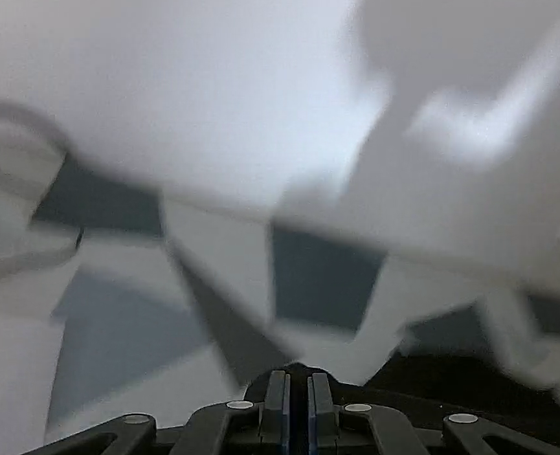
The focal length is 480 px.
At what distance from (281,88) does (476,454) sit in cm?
32.5

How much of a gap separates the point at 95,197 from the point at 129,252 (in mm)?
65

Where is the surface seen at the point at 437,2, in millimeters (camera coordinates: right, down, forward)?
(114, -170, 318)

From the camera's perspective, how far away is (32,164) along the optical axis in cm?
36.0

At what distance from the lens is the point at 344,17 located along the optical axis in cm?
32.8

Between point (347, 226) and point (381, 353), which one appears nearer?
point (381, 353)

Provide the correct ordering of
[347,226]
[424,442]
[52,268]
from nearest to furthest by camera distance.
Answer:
[424,442], [52,268], [347,226]

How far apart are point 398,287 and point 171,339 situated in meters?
0.202

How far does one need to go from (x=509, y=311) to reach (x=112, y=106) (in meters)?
0.404

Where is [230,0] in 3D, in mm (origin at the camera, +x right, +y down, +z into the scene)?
(-37, -164, 319)

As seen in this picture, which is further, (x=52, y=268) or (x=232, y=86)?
(x=232, y=86)

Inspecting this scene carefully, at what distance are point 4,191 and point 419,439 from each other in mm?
357

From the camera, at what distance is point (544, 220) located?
0.432 metres

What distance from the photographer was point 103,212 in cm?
36.0

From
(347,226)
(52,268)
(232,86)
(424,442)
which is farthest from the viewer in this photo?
(347,226)

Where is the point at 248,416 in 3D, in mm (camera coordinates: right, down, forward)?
(-7, 41, 99)

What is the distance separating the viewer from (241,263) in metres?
0.363

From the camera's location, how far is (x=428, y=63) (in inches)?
13.67

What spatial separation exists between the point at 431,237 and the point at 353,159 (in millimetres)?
115

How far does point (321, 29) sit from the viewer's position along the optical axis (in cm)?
33.4

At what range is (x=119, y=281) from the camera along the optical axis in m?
0.312

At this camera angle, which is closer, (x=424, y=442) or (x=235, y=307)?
(x=424, y=442)

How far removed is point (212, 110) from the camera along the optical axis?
0.370 meters
